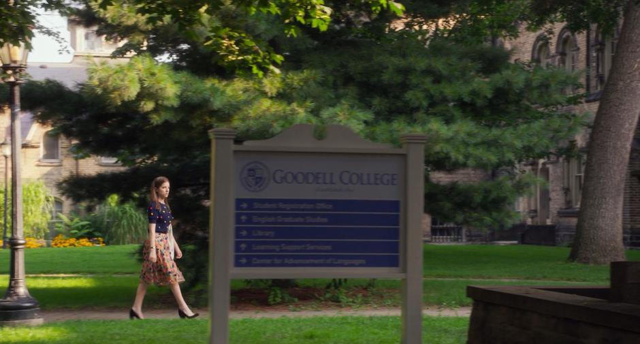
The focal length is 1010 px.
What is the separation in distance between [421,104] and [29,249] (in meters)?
22.6

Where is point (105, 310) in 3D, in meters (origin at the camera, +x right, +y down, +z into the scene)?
(-3.03, 1.96, 14.31)

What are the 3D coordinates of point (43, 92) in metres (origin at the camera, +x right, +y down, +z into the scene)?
(-3.87, -1.12, 14.19)

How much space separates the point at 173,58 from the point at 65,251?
63.2 feet

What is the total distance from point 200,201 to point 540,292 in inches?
338

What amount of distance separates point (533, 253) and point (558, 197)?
12258 mm

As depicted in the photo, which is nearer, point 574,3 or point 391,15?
point 391,15

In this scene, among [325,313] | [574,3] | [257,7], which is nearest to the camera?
[257,7]

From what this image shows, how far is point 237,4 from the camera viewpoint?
35.5 ft

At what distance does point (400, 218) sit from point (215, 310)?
1.44m

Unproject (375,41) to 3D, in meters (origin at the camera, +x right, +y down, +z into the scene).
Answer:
(0.84, -1.98, 15.30)

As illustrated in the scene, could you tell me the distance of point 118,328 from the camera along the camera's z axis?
428 inches

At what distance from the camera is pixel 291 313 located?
535 inches

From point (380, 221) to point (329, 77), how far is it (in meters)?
7.02

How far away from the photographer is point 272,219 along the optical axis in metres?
6.89

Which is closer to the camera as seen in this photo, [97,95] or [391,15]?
[97,95]

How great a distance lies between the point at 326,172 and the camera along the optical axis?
7.00 meters

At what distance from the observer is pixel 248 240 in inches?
270

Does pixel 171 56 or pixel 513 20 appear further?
pixel 513 20

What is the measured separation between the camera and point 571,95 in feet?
79.9

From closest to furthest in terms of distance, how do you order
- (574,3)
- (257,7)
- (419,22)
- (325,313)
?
1. (257,7)
2. (325,313)
3. (419,22)
4. (574,3)

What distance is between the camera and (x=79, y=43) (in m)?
70.1

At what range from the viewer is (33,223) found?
42.0 metres
